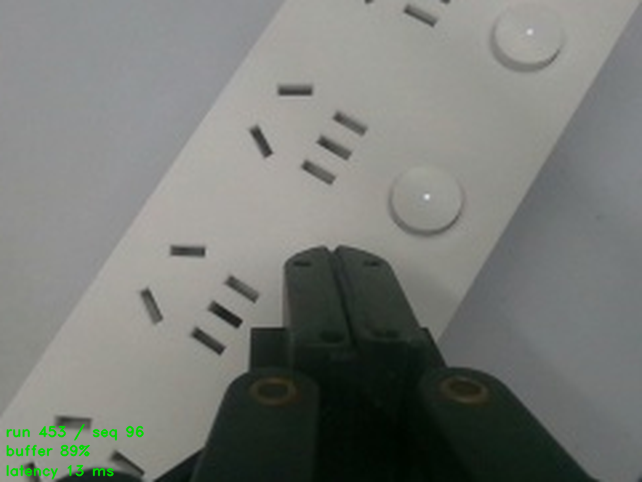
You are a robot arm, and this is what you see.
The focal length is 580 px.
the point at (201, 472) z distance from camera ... 6 centimeters
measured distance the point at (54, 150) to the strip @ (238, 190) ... 7 centimeters
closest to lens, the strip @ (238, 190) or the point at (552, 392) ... The strip @ (238, 190)
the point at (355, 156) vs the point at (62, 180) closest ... The point at (355, 156)
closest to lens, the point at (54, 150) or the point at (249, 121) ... The point at (249, 121)
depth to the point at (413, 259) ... 12 centimeters
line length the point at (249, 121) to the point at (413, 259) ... 5 centimeters
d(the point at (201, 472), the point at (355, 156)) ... 8 centimeters
